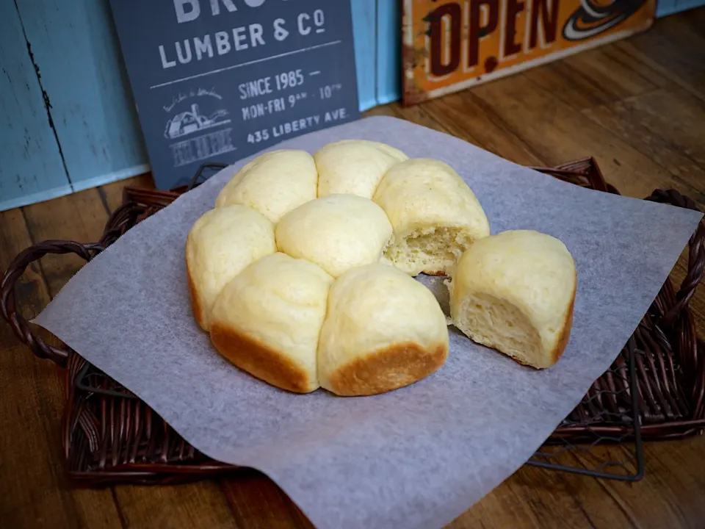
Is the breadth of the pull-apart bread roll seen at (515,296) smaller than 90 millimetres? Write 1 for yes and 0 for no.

1

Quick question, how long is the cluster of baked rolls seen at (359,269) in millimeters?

211

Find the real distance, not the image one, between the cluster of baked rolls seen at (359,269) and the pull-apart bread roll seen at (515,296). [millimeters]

84

